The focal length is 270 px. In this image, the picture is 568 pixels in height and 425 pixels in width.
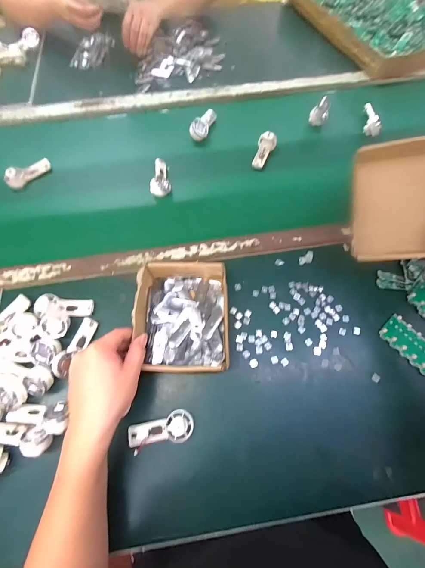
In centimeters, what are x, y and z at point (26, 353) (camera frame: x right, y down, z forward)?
(-28.9, 10.7, 42.5)

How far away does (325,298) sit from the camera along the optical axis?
0.477 metres

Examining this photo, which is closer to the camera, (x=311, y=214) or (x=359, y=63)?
(x=311, y=214)

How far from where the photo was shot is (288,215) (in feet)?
1.910

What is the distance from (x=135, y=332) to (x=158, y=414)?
0.438ft

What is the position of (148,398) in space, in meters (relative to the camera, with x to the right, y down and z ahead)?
(-0.100, 0.178, 0.423)

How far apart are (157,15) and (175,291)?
70.0 centimetres

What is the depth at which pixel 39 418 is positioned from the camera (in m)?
0.386

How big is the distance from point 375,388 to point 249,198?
1.414ft

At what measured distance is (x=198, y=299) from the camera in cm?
47.2

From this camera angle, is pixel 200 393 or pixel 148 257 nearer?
pixel 200 393

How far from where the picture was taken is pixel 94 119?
64.8cm

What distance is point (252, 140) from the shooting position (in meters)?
0.620

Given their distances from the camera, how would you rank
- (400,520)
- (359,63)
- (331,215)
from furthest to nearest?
(400,520) → (359,63) → (331,215)

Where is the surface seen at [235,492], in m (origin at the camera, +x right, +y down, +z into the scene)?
(0.032, 0.297, 0.389)

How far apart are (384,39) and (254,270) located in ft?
2.297

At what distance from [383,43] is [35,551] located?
3.735ft

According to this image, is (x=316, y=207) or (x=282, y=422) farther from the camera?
(x=316, y=207)

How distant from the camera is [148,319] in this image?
45.1 centimetres

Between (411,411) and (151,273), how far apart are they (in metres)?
0.459

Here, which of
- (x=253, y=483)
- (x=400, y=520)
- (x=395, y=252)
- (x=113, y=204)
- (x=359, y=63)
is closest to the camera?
(x=253, y=483)

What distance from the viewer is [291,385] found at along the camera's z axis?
0.428 meters

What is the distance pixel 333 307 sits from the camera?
1.544 feet
